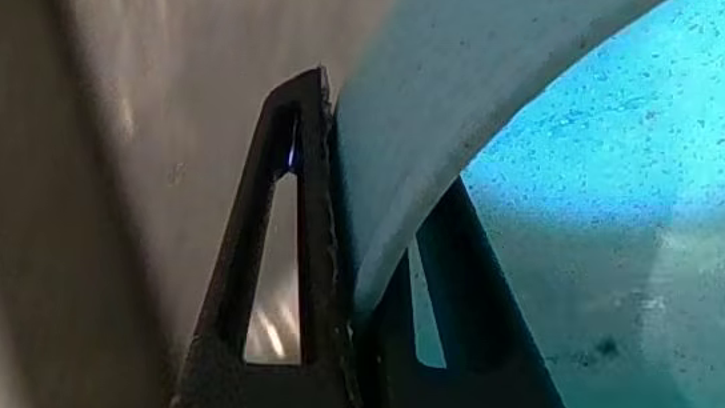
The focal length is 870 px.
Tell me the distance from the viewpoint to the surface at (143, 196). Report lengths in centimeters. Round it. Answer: That's 44 cm.
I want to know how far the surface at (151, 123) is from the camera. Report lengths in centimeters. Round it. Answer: That's 44 cm.
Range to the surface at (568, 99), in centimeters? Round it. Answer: About 17 cm from the camera.
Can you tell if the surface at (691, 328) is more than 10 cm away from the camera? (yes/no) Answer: Yes
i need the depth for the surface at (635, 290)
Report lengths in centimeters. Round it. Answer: Approximately 19 cm.
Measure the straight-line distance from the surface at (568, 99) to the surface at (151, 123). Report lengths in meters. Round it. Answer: It's about 0.31 m.
